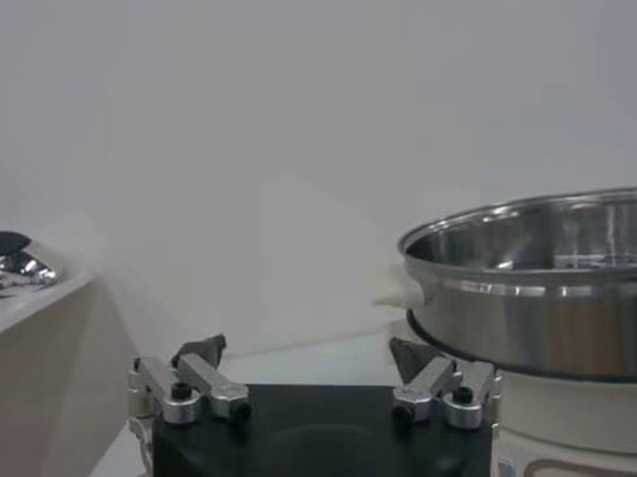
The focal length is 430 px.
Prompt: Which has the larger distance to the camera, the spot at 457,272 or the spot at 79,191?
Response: The spot at 79,191

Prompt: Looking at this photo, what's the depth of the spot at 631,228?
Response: Around 46.4 centimeters

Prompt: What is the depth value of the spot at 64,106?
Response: Around 68.0 centimeters

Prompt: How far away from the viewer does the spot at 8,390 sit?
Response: Around 76.8 centimeters

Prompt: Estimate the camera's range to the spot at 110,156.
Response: Around 69.5 centimeters

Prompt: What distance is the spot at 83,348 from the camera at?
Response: Around 75.3 centimeters

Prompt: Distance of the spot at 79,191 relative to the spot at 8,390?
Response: Around 41.6 centimeters

